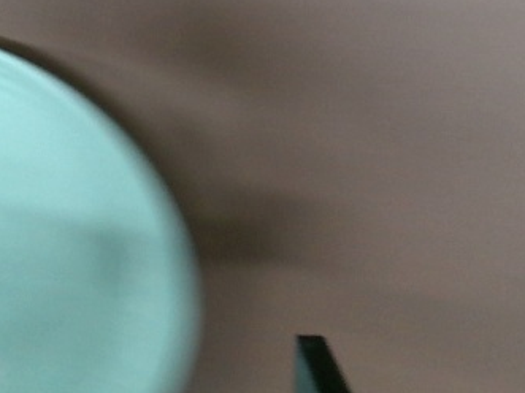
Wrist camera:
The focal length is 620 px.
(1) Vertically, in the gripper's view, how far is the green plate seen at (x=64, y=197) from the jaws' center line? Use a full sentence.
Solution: The vertical component of the green plate seen at (x=64, y=197)'s offset from the gripper axis, in the wrist image, is 29 mm up.
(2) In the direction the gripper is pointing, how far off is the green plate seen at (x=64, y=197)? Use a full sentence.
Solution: Looking down the gripper's axis, the fingertips are behind the green plate seen at (x=64, y=197) by 68 mm.
